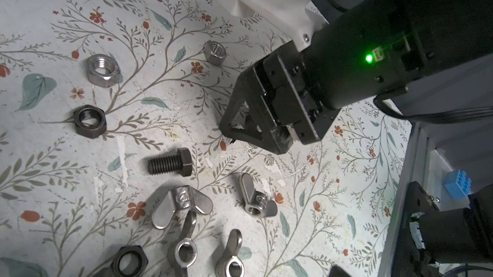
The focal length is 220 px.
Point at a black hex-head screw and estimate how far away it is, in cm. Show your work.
Location: (170, 165)
Endpoints: (146, 162), (192, 162)
Size in the image = 192 - 146 = 46 px
Physical size ≈ 3.6 cm
Distance from the camera = focal length * physical size / size in the image = 220 * 3.6 / 46 = 17.2 cm
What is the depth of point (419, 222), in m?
0.311
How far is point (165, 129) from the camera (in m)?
0.201
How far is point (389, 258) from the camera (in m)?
0.279
